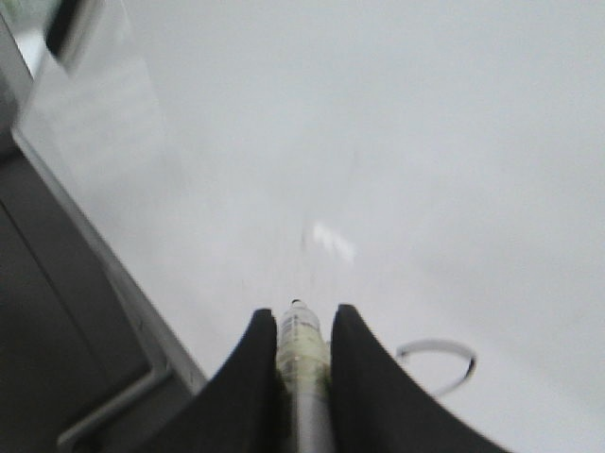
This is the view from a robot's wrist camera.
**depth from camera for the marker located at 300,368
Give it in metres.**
About 0.094 m.

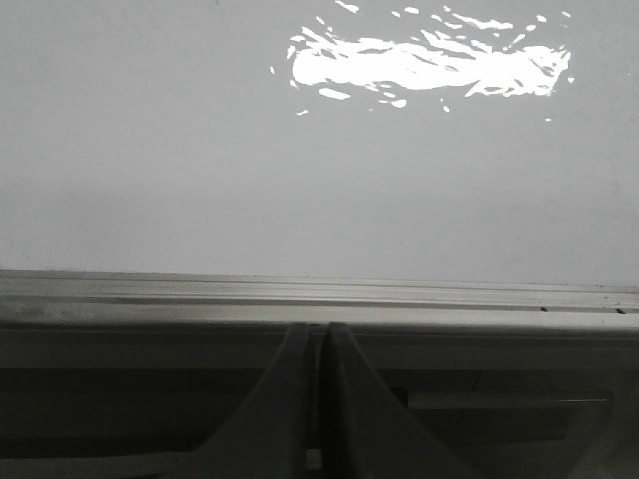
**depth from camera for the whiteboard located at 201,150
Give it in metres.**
About 0.190 m.

